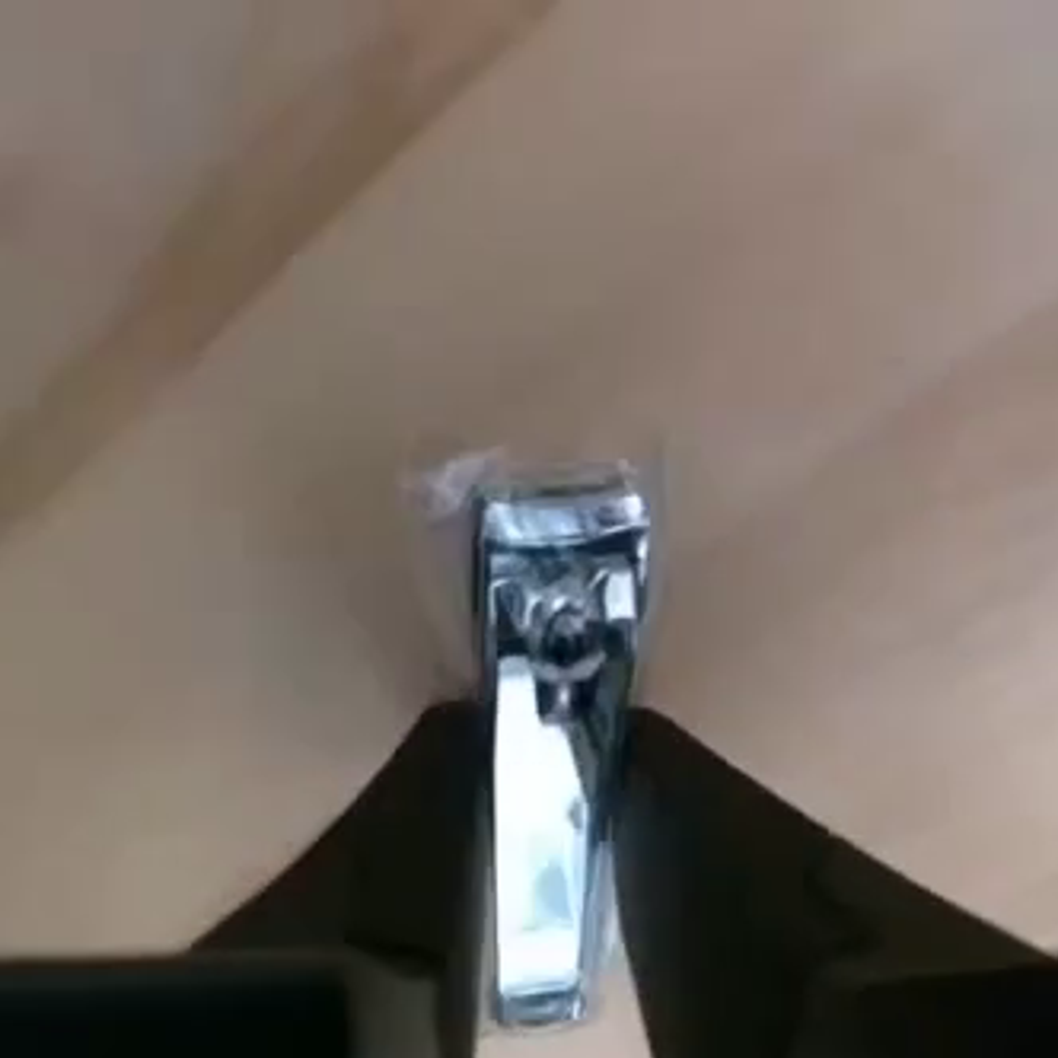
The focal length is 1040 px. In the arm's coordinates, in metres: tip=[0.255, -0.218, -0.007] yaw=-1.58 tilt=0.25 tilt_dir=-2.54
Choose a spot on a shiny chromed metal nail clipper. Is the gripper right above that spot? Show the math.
Shiny chromed metal nail clipper: pixel (549, 718)
Where the gripper would land: (550, 762)
Error right in the picture: about -0.001 m
Error up in the picture: about 0.008 m
Picture right, in the arm's axes = (cos(yaw), sin(yaw)) = (cos(-1.58), sin(-1.58)) = (-0.009, -1.000)
Picture up, in the arm's axes = (-sin(yaw), cos(yaw)) = (1.000, -0.009)
Move = error right * picture right + error up * picture up = -0.001 * (-0.009, -1.000) + 0.008 * (1.000, -0.009) = (0.008, 0.001) m
Goal = tip + move = (0.255, -0.218) + (0.008, 0.001) = (0.263, -0.217) m
Length of the move = sqrt(0.008^2 + 0.001^2) = 0.008 m
Lined up (within 0.02 m)? 0.008 < 0.02, so yes
